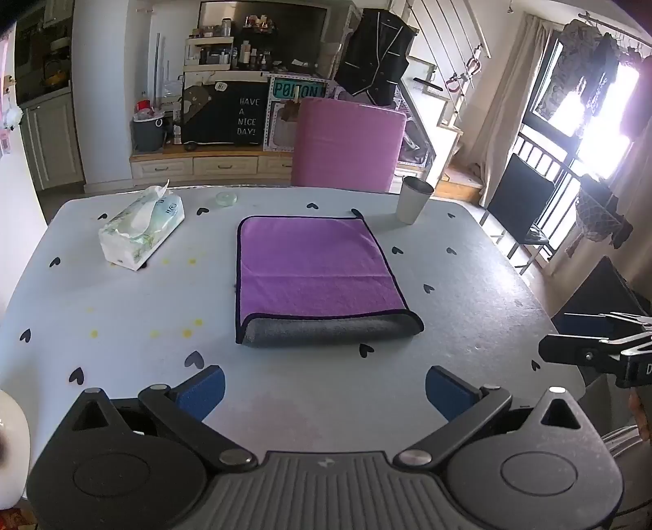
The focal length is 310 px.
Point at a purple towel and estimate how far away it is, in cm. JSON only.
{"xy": [314, 265], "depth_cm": 56.7}
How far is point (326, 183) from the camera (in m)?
2.036
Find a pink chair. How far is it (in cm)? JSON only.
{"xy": [346, 143], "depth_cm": 187.0}
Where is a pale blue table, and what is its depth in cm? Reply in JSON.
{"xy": [122, 310], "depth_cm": 41.9}
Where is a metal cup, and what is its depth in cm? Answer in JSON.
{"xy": [414, 200], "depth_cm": 68.6}
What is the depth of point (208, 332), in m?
0.433
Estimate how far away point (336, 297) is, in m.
0.523
